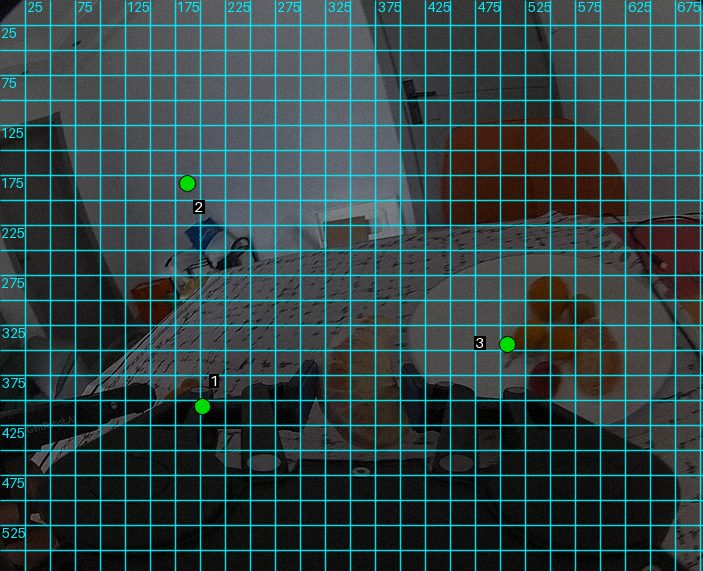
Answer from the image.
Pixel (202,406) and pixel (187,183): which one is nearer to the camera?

pixel (202,406)

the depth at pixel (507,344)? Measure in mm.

roughly 241 mm

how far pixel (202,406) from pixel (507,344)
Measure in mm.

roughly 229 mm

